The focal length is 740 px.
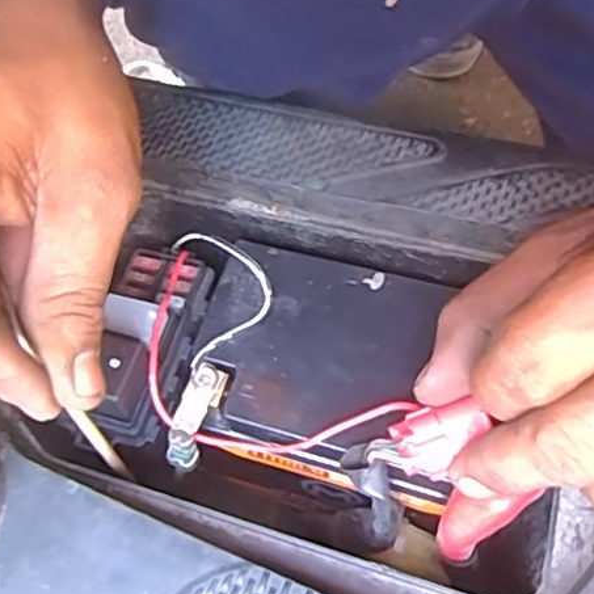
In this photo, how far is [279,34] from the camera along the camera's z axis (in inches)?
7.50

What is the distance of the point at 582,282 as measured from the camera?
0.161 metres

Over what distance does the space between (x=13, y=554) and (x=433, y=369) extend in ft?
0.415

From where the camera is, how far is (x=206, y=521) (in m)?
0.216

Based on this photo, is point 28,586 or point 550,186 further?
point 550,186

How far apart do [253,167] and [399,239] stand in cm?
5.7

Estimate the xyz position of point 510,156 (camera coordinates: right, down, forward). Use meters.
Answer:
(0.072, -0.048, 0.258)

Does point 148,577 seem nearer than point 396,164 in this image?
Yes

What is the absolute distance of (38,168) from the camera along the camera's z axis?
179mm

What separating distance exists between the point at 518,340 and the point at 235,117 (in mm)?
151

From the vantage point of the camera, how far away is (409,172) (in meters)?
0.258

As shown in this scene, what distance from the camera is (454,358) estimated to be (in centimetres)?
20.7

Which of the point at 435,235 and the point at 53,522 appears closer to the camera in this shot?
the point at 53,522

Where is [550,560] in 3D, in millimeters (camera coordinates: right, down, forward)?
(68, 71, 208)

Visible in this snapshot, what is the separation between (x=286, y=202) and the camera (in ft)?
0.873

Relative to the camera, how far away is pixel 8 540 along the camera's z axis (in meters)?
0.200

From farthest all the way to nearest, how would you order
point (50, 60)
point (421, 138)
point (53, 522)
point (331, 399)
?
point (421, 138) > point (331, 399) > point (53, 522) > point (50, 60)

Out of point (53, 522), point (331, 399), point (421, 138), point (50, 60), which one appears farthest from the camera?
point (421, 138)

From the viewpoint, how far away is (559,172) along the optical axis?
251mm

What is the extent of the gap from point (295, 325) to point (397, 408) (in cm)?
4.7

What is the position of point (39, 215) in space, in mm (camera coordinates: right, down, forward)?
(-65, -21, 182)

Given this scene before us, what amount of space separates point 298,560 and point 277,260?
10.4 cm

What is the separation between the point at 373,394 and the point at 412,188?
7.1cm
